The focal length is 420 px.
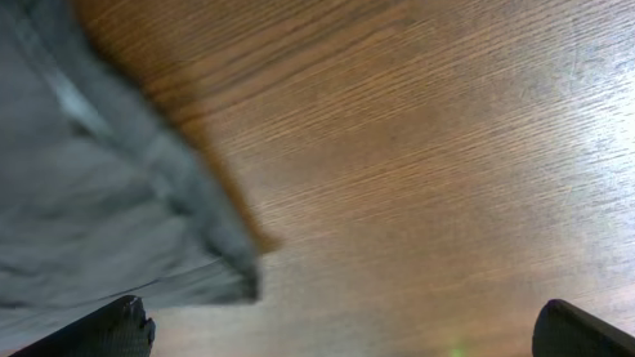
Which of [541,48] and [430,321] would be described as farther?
[430,321]

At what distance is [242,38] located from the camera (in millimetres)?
210

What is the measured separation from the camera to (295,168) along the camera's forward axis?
252 millimetres

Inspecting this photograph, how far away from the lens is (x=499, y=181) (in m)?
0.234

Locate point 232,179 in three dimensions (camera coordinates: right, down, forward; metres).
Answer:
(-0.052, 0.001, 0.265)

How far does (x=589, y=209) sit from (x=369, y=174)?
0.131m

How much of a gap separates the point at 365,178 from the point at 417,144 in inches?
1.50

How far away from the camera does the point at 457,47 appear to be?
0.640 ft

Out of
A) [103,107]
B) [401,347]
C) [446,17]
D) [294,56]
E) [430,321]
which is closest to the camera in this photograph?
[446,17]

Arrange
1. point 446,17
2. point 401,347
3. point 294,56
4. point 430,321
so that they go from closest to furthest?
point 446,17
point 294,56
point 430,321
point 401,347

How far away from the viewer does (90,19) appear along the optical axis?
0.217 metres

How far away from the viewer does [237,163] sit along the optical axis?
25.6 centimetres

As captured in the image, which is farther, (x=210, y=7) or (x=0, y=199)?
(x=0, y=199)

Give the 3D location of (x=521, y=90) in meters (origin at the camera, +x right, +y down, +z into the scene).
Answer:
(0.102, -0.044, 0.202)

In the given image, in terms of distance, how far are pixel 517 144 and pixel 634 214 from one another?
8.8 cm

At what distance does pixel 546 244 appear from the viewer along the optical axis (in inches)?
10.09

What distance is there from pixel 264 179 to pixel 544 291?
20.5 cm

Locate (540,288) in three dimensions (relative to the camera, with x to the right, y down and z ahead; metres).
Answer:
(0.153, 0.075, 0.279)

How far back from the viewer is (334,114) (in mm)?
227

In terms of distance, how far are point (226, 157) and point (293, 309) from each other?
0.144m

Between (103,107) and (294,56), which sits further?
(103,107)

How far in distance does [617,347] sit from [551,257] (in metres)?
0.221

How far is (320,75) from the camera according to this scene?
215mm
